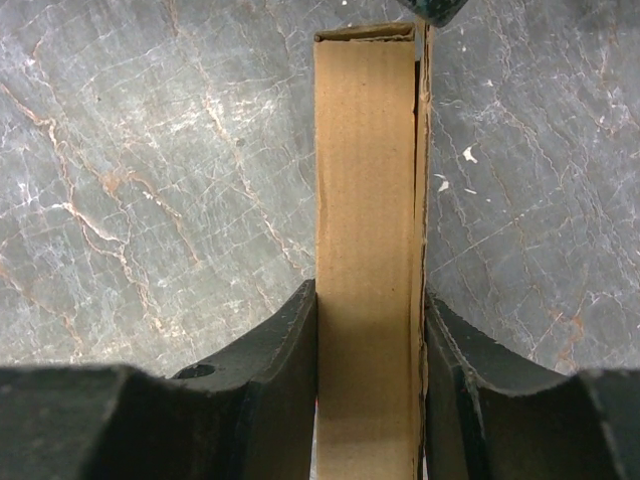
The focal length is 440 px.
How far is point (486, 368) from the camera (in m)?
0.076
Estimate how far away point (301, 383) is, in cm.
9.5
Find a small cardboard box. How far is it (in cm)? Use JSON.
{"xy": [373, 82], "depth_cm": 12.8}
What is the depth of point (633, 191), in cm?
28.6
